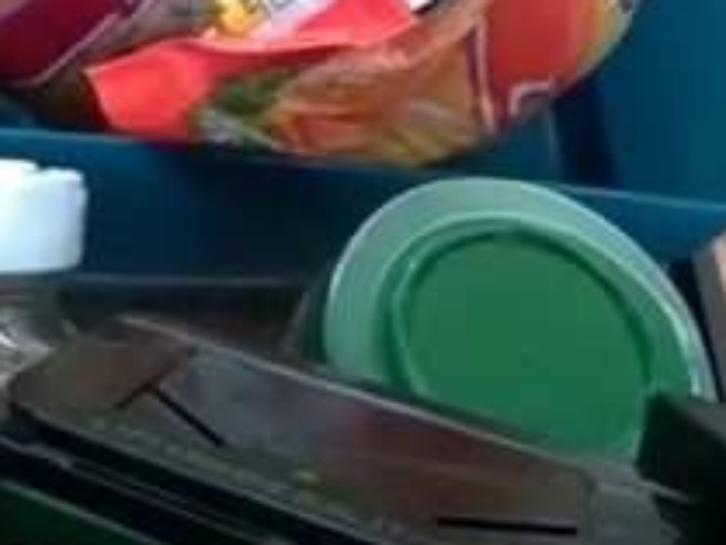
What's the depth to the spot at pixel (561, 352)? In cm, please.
13.0 cm
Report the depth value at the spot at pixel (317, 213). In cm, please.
20.2 cm
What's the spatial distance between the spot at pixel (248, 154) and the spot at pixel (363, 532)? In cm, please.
11.1 cm
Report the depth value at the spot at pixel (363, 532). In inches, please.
3.1 in
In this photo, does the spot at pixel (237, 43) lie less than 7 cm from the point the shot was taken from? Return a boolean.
false
